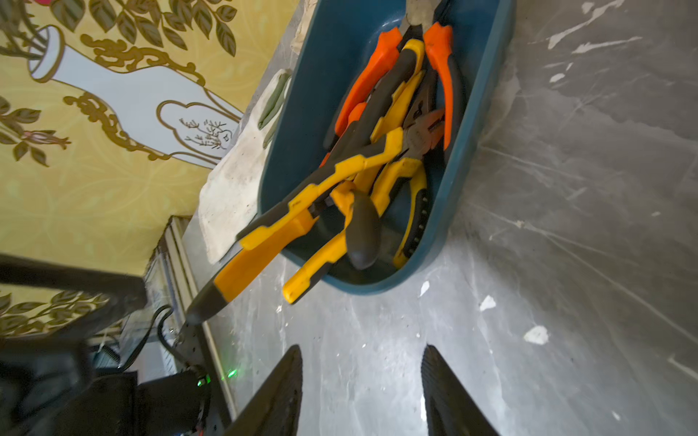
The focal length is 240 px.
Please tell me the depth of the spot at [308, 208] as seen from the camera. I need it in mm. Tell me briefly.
In this image, the depth of the spot at [308, 208] is roughly 158 mm.
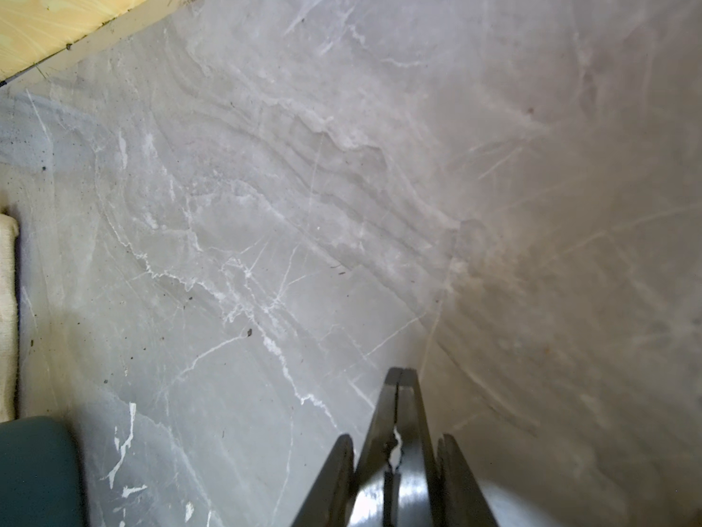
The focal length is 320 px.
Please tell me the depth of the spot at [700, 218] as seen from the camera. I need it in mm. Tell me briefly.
In this image, the depth of the spot at [700, 218] is roughly 68 mm.
